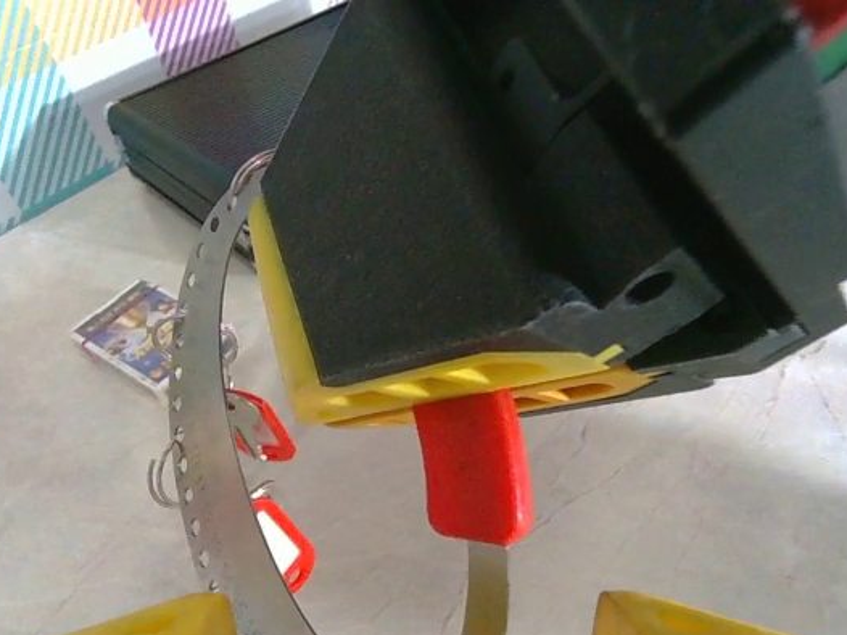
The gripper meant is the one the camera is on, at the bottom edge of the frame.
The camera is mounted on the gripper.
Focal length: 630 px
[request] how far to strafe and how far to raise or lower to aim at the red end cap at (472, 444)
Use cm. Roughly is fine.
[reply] right 1, up 2
